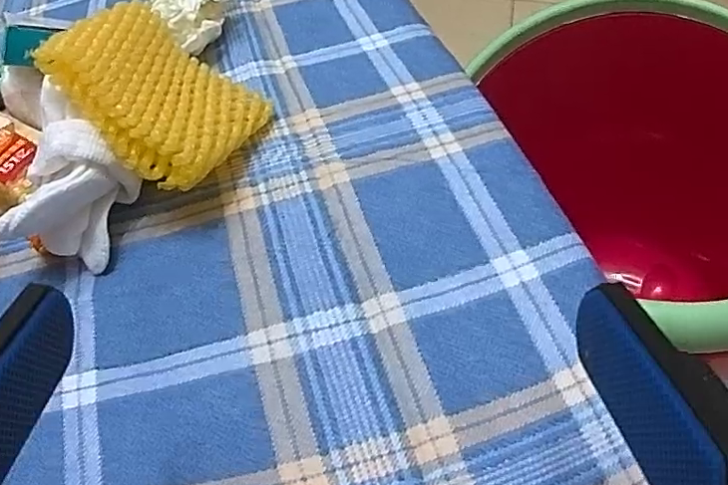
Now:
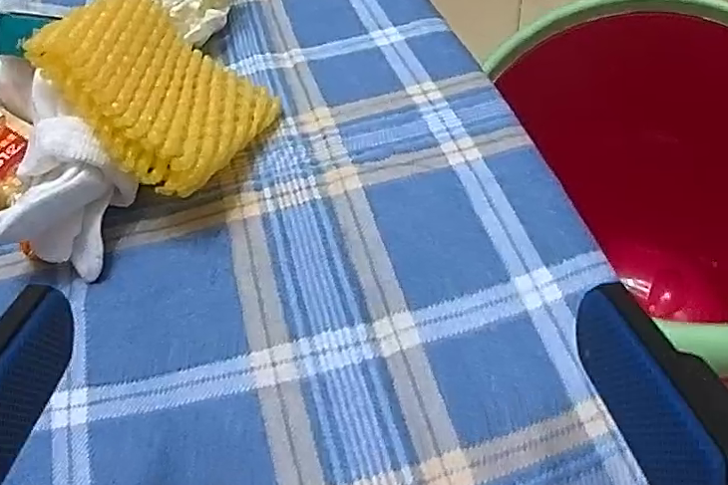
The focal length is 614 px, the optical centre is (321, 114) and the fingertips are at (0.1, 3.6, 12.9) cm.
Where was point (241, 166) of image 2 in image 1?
[237, 164]
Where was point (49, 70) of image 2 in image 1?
[57, 76]
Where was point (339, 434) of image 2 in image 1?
[331, 405]
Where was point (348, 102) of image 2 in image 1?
[336, 103]
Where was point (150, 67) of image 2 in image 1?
[150, 73]
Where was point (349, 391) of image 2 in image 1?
[340, 365]
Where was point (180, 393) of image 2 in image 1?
[181, 372]
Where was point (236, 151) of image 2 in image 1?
[232, 150]
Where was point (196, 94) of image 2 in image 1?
[194, 98]
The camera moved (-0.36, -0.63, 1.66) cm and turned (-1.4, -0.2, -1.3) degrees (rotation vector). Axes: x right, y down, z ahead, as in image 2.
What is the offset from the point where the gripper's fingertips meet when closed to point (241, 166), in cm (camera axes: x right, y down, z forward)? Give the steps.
Same point in image 1: (237, 164)
Lens distortion: small
Corrected for the turn = (237, 164) rotated by (1.4, 0.2, 1.3) degrees = (238, 147)
Shift in y = 147 - 166 = -19 px
Pixels from centre = 147 - 114 = 33 px
Depth = (focal length * move down - pixels from centre * move ahead) / shift = (614 * (-0.63) - 33 * 1.66) / (-19) = (-386.82 - 54.78) / (-19) = -441.6 / (-19) = 23.2 cm
Right of the camera = (x - centre x) * depth / focal length = (241 - 321) * 23.2 / 614 = -3.0 cm
Down from the camera = (y - centre y) * depth / focal length = (166 - 114) * 23.2 / 614 = 2.0 cm
Offset = (right, down, depth) - fingertips = (-3.0, 2.0, 23.2) - (0.1, 3.6, 12.9) = (-3.1, -1.6, 10.3) cm
If I closed now, would that point be between the fingertips? no
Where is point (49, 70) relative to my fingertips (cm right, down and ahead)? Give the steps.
Same point in image 1: (57, 76)
Lens distortion: large, but it mostly cancels out here
Corrected for the turn = (57, 76) rotated by (1.4, 0.2, 1.3) degrees = (60, 55)
Shift in y = 55 - 70 = -15 px
Pixels from centre = 55 - 114 = -59 px
Depth = (focal length * move down - pixels from centre * move ahead) / shift = (614 * (-0.63) - (-59) * 1.66) / (-15) = (-386.82 - (-97.94)) / (-15) = -288.88 / (-15) = 19.3 cm
Right of the camera ~ -9.2 cm
Down from the camera ~ -1.5 cm
Offset = (right, down, depth) - fingertips = (-9.2, -1.5, 19.3) - (0.1, 3.6, 12.9) = (-9.3, -5.1, 6.4) cm
If I closed now, would that point be between the fingertips? no
